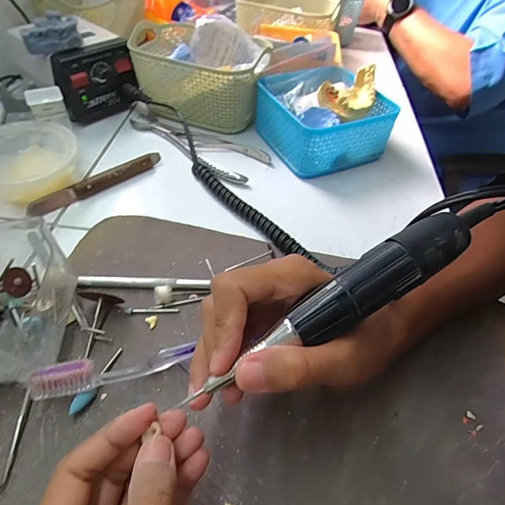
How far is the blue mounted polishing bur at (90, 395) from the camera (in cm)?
24.4
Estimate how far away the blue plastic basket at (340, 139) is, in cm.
44.5
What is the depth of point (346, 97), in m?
0.407
